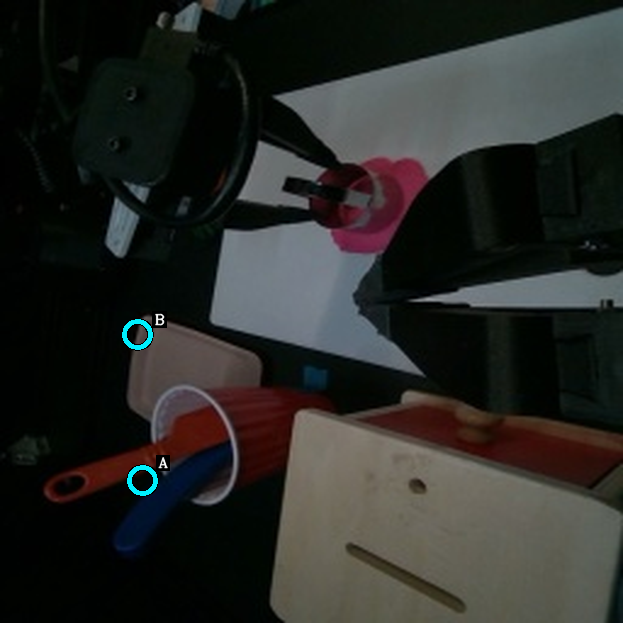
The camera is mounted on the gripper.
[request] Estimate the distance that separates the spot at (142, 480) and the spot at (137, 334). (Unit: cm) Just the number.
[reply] 21.8
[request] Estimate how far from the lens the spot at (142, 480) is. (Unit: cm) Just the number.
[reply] 56.4
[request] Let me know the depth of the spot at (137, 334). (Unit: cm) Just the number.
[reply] 57.5
